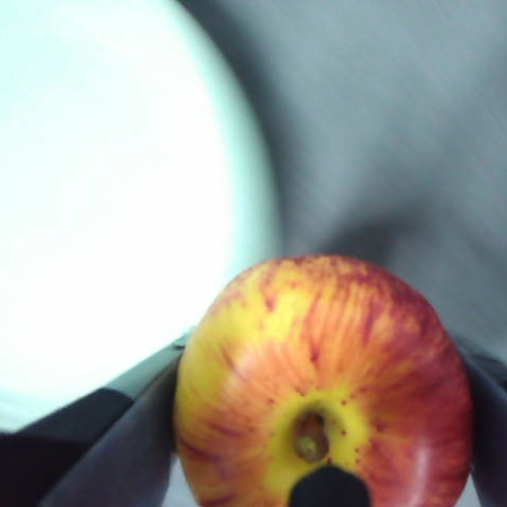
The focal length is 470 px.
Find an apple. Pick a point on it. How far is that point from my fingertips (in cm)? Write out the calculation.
Where the fingertips would meet: at (321, 343), depth: about 13.4 cm
Apple: at (319, 363), depth: about 9.0 cm
Forward = object depth - fingertip depth = 9.0 - 13.4 = -4.4 cm
Right of the fingertips: about 0.0 cm
Down from the fingertips: about -0.5 cm
Total distance = sqrt(forward^2 + right^2 + down^2) = sqrt((-4.4)^2 + 0.0^2 + (-0.5)^2) = 4.4 cm
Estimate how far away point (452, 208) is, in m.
0.174
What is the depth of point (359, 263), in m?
0.105
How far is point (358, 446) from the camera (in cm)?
9.3
